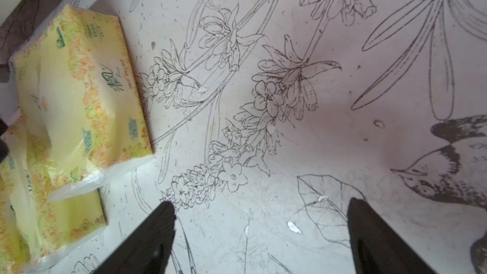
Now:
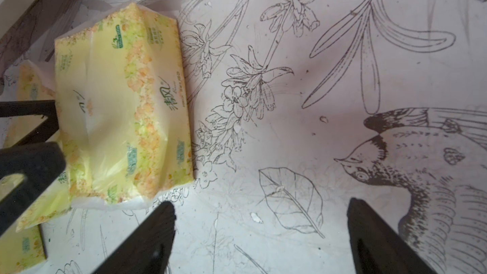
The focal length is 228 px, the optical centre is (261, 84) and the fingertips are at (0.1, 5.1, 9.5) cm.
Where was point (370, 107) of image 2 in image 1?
[439, 112]
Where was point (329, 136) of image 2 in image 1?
[385, 143]
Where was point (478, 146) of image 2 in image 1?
out of view
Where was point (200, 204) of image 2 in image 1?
[228, 208]
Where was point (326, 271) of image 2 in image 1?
out of view
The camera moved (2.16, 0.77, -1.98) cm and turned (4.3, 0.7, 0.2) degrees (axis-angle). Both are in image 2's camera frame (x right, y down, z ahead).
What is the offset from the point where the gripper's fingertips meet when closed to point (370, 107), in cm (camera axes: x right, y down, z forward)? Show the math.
Match in image 1: (439, 112)
Lens distortion: small
Without the rotation = (439, 112) rotated by (-4.3, -0.7, -0.2) degrees = (437, 129)
Shift in x = 437 - 370 = 67 px
Pixels from centre = 437 - 261 = 176 px
Depth = (focal length · move right - pixels from centre · move ahead) / shift = (228 · 2.16 - 176 · (-1.98)) / 67 = (492.48 - (-348.48)) / 67 = 840.96 / 67 = 12.6 cm
Right of the camera = (x - centre x) · depth / focal length = (370 - 261) · 12.6 / 228 = 6.0 cm
Down from the camera = (y - centre y) · depth / focal length = (107 - 84) · 12.6 / 228 = 1.3 cm
Offset = (right, down, depth) - fingertips = (6.0, 1.3, 12.6) - (0.1, 5.1, 9.5) = (5.9, -3.8, 3.1) cm
Is that point where the fingertips would close? no
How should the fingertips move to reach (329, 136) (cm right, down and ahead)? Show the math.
Match in image 1: (385, 143)
Lens distortion: small
Without the rotation = (385, 143) rotated by (-4.3, -0.7, -0.2) degrees = (384, 161)
Shift in x = 384 - 329 = 55 px
Pixels from centre = 384 - 261 = 123 px
Depth = (focal length · move right - pixels from centre · move ahead) / shift = (228 · 2.16 - 123 · (-1.98)) / 55 = (492.48 - (-243.54)) / 55 = 736.02 / 55 = 13.4 cm
Right of the camera ≈ 4.0 cm
Down from the camera ≈ 2.8 cm
Offset = (right, down, depth) - fingertips = (4.0, 2.8, 13.4) - (0.1, 5.1, 9.5) = (3.9, -2.3, 3.9) cm
Is that point where the fingertips would close? no
